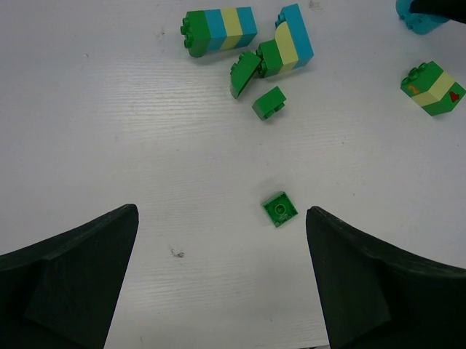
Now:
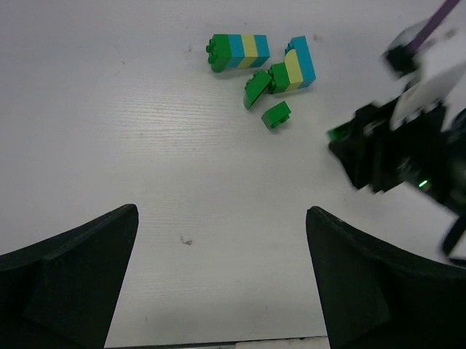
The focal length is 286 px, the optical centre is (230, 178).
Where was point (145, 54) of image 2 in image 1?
[111, 43]
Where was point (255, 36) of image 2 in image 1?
[237, 10]
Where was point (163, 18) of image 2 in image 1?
out of view
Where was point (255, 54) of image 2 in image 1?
[240, 32]
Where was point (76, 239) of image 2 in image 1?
on the gripper
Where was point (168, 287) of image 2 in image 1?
[162, 304]
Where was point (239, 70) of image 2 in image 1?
[223, 53]
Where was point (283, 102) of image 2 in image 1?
[276, 88]
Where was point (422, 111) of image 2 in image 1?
moved
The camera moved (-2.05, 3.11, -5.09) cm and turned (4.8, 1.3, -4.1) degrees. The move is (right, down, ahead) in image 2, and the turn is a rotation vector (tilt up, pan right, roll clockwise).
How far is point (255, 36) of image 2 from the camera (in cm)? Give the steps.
Same point in image 1: (237, 10)
Lens distortion: small
Corrected for the turn = (237, 10) rotated by (-4.8, -1.3, 4.1) degrees = (241, 42)
Disparity in x = 241 - 255 = -14 px
Pixels from centre = 241 - 230 = 11 px
Depth = (focal length * move right - pixels from centre * move ahead) / disparity = (286 * (-2.05) - 11 * (-5.09)) / (-14) = (-586.3 - (-55.99)) / (-14) = -530.31 / (-14) = 37.9 cm
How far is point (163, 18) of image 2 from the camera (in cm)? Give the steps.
Same point in image 1: out of view, so can't triangulate
Depth ≈ 40.8 cm
